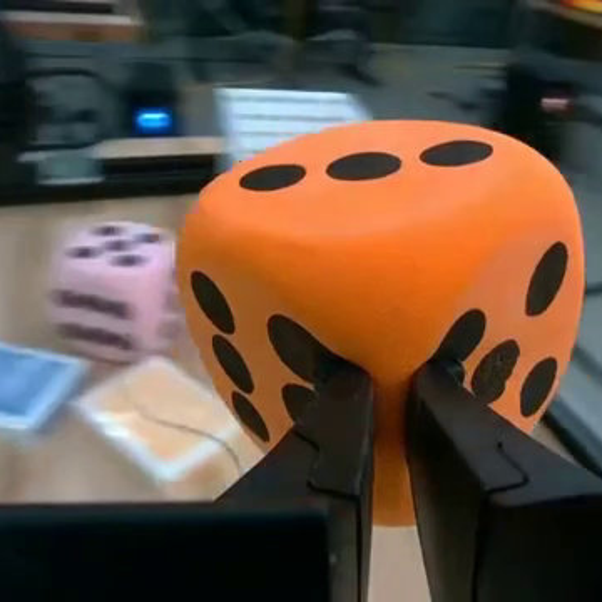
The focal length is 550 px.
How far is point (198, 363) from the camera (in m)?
0.411
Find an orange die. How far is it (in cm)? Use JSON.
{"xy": [382, 244], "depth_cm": 9.4}
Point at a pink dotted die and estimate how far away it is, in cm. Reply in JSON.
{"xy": [114, 293], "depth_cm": 36.2}
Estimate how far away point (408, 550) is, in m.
0.308
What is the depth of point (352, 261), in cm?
9.4
